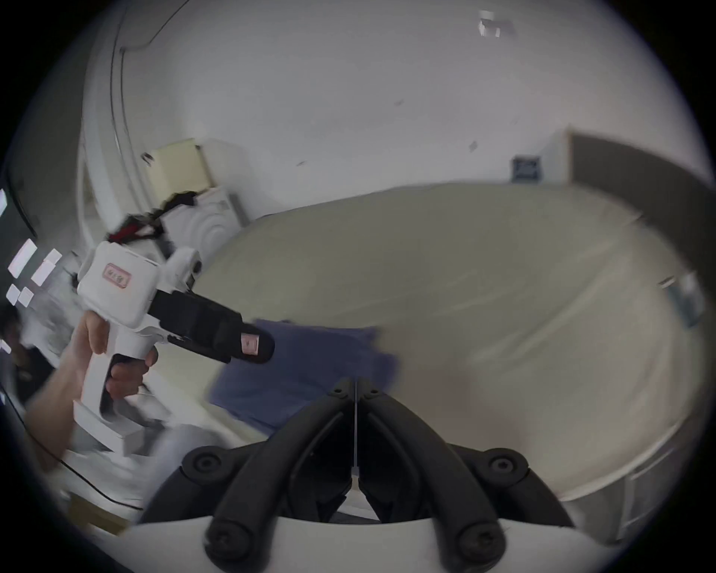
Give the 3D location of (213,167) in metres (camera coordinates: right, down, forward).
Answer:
(-1.097, -0.905, 1.189)

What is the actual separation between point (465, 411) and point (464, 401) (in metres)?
0.012

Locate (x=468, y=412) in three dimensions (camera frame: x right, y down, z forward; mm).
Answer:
(113, 128, 173)

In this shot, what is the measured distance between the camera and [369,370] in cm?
24.8

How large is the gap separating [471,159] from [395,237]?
0.802 metres

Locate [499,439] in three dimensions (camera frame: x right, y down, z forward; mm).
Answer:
(136, 147, 139)

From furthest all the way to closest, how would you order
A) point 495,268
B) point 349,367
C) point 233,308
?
point 233,308, point 495,268, point 349,367

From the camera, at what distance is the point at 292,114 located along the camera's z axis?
0.947 m

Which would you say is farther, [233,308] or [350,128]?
[350,128]

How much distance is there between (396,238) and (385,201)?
0.403 meters

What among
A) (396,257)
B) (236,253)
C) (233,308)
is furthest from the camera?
(236,253)

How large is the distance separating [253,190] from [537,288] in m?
1.696

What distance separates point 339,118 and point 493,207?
3.071ft

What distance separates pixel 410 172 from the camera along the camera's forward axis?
101.5 centimetres

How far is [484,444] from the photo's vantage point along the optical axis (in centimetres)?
14.2

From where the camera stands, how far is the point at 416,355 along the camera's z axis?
24.9 cm

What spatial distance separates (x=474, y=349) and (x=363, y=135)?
3.794 ft

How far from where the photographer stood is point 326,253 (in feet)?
1.828

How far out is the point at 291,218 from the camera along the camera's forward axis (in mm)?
1089

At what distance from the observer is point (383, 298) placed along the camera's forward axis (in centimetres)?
35.2

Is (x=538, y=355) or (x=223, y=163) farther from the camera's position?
(x=223, y=163)

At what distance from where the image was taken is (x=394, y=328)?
293mm

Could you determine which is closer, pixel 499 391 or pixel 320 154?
pixel 499 391
